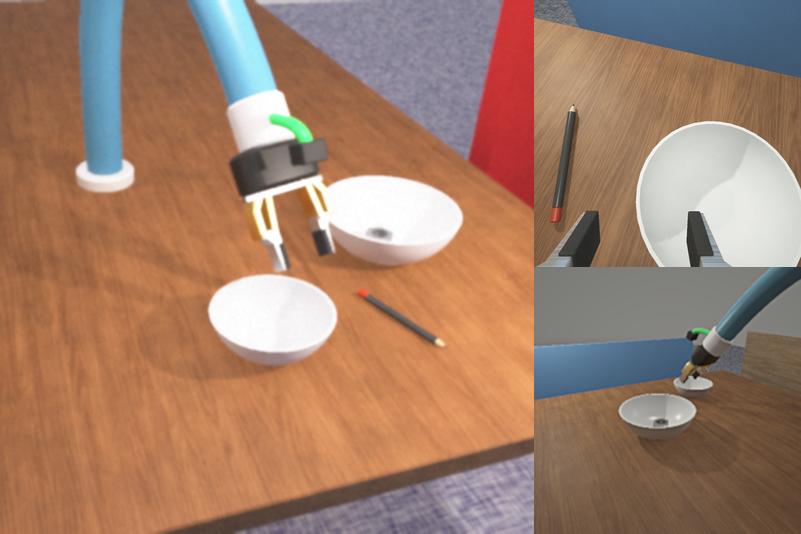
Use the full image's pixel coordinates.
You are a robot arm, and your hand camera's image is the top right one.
- Which way and how far, horizontally and vertically, to line the fingers up with the pen? Round it.
- 10 cm left, 0 cm up
- How far am I from the bowl, measured at the fingertips? Round it.
- around 12 cm
